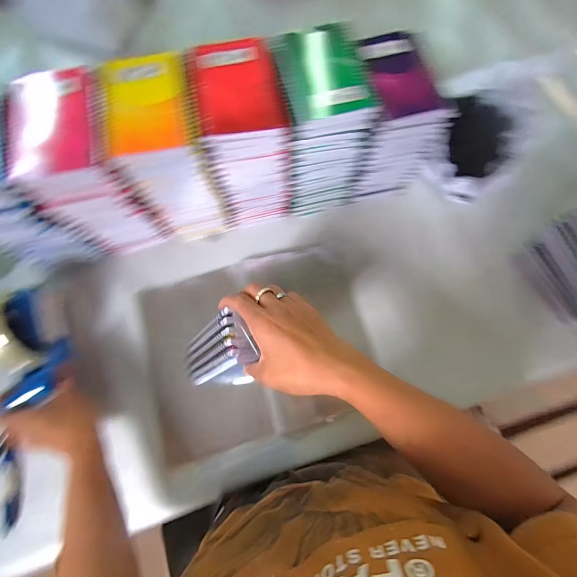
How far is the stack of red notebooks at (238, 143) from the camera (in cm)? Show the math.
Endpoints: (228, 41), (263, 220)
Actual size ≈ 25.1 cm
Size in pixels = √((263 - 228)² + (220 - 41)²) = 182 px
Focal length ≈ 320 px
Distance = focal length · actual size / size in pixels = 320 · 25.1 / 182 = 44.1 cm
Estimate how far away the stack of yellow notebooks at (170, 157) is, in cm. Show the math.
Endpoints: (137, 56), (189, 239)
Actual size ≈ 26.1 cm
Size in pixels = √((189 - 137)² + (239 - 56)²) = 190 px
Distance = focal length · actual size / size in pixels = 320 · 26.1 / 190 = 44.0 cm
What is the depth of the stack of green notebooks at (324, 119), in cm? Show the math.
Endpoints: (320, 25), (340, 205)
Actual size ≈ 26.0 cm
Size in pixels = √((340 - 320)² + (205 - 25)²) = 181 px
Distance = focal length · actual size / size in pixels = 320 · 26.0 / 181 = 46.0 cm
